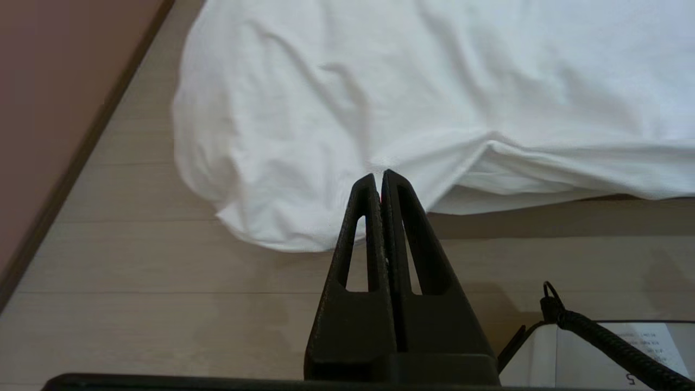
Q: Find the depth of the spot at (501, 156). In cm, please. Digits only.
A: 35.3
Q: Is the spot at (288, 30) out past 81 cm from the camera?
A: no
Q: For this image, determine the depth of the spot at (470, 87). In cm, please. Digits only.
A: 36.1
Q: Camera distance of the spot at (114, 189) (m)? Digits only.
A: 1.041
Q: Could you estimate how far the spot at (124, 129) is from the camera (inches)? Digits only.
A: 46.5
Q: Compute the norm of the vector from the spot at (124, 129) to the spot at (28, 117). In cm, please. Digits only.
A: 25.9
